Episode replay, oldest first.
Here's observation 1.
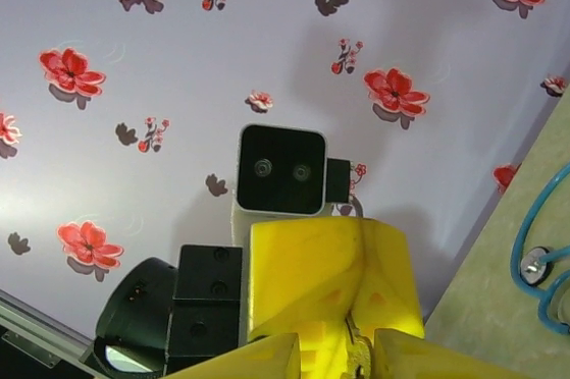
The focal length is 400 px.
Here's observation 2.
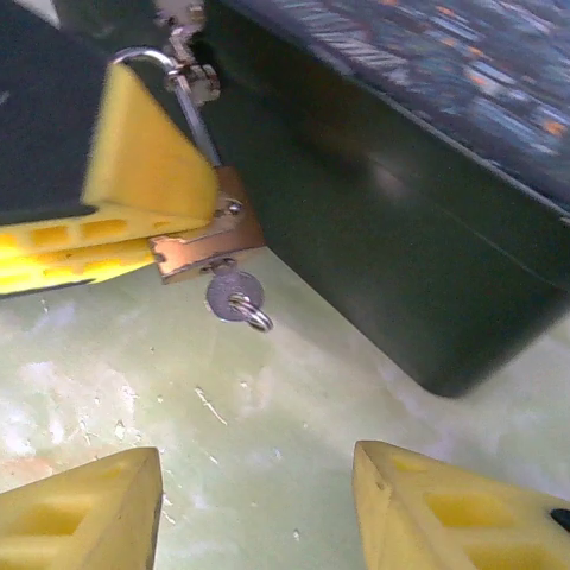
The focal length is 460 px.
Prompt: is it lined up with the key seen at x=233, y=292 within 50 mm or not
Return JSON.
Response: {"result": true}

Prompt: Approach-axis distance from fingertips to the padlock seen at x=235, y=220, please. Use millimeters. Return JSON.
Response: {"result_mm": 49}

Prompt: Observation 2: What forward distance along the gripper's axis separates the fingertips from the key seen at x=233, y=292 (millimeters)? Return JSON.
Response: {"result_mm": 36}

